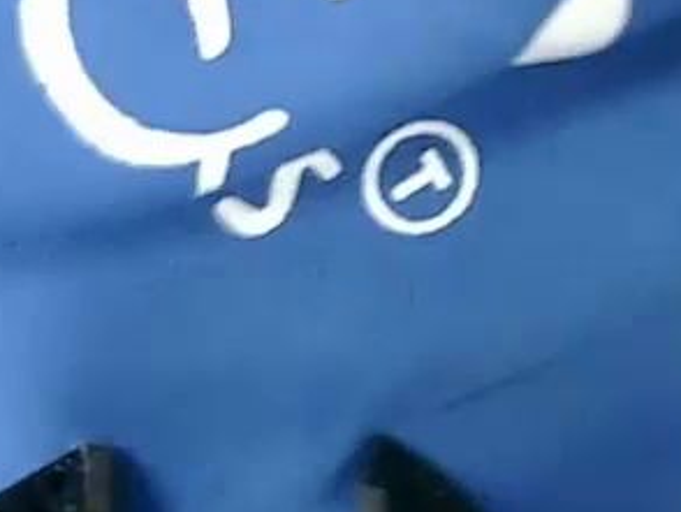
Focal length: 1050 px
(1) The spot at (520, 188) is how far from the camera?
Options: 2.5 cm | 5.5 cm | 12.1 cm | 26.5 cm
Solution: 12.1 cm
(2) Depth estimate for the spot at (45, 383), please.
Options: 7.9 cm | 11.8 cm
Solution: 11.8 cm
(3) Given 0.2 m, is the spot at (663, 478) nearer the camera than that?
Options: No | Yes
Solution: Yes
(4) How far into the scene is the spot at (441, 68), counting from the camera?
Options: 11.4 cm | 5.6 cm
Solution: 11.4 cm
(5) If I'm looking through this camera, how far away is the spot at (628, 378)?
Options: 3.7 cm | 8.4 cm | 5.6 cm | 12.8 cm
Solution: 12.8 cm
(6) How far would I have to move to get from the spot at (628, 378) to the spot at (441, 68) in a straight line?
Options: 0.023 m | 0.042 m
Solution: 0.042 m
